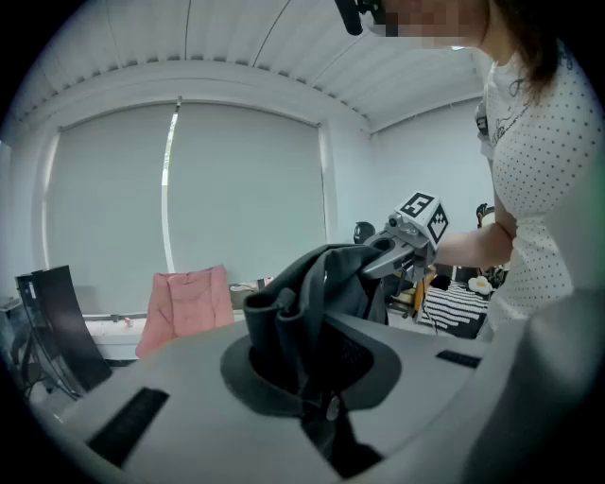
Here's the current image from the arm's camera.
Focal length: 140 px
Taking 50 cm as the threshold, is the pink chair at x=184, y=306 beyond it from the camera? yes
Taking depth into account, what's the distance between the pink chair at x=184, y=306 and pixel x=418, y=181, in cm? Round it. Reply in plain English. It comes to 306 cm.
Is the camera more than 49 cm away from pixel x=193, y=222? yes
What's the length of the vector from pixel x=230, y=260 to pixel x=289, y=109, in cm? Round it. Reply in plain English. That's roughly 188 cm.
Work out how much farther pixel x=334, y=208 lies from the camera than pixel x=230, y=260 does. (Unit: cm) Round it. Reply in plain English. Pixel x=334, y=208 is 44 cm farther back.
